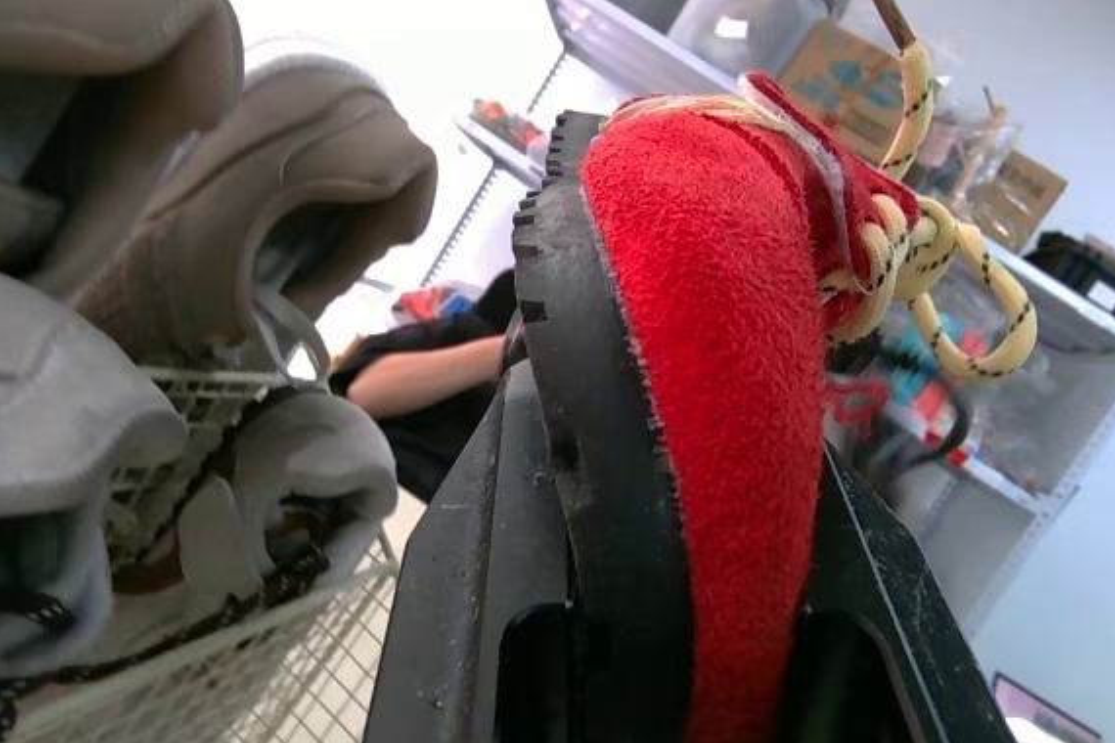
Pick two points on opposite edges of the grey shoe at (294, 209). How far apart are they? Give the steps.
Real size ≈ 11.5 cm
Edges: (177, 364), (383, 93)
Size in pixels = √((383 − 177)² + (364 − 93)²) = 340 px
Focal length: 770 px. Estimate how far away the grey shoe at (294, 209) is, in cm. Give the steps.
Depth = focal length × real size ÷ size in pixels = 770 × 11.5 ÷ 340 = 26.0 cm
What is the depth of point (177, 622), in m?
0.24
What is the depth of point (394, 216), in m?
0.26
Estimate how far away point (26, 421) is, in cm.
13.0
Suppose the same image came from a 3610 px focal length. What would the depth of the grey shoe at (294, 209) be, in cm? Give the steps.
Depth = focal length × real size ÷ size in pixels = 3610 × 11.5 ÷ 340 = 122.1 cm
